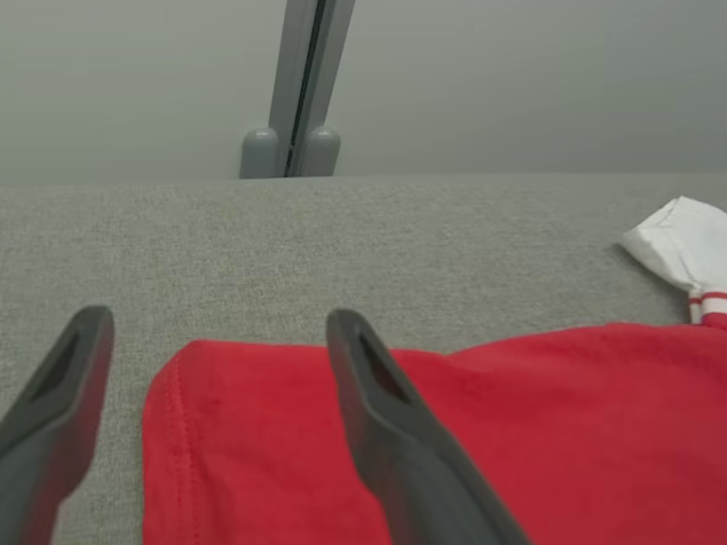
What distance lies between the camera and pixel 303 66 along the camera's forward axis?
57.9 centimetres

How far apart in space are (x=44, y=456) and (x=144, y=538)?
0.391 feet

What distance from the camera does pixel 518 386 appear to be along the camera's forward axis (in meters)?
0.240

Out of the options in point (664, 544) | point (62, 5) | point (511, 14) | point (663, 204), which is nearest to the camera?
point (664, 544)

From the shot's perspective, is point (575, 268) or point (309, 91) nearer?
point (575, 268)

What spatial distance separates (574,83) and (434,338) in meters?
0.528

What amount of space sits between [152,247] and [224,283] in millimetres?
46

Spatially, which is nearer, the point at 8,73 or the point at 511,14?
the point at 8,73

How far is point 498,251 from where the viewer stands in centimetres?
32.4

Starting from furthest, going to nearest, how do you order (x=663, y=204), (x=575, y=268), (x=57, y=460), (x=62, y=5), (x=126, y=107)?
1. (x=126, y=107)
2. (x=62, y=5)
3. (x=663, y=204)
4. (x=575, y=268)
5. (x=57, y=460)

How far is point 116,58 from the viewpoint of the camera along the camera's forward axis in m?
0.496

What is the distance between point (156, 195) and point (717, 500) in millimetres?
291

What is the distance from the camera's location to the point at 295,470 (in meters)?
0.189

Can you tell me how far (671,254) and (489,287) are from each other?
0.358 feet

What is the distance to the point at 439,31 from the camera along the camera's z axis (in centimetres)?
59.3

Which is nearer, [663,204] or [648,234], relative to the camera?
[648,234]

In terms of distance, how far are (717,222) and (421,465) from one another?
372mm

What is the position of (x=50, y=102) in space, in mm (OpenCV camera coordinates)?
(-301, -168, 501)

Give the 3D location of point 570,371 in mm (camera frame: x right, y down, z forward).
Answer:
(83, 41, 252)

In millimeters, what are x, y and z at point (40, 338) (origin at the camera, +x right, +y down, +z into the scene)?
(-134, 28, 213)

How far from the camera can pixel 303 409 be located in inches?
8.08

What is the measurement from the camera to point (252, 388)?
0.205m

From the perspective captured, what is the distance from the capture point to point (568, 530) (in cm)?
20.3
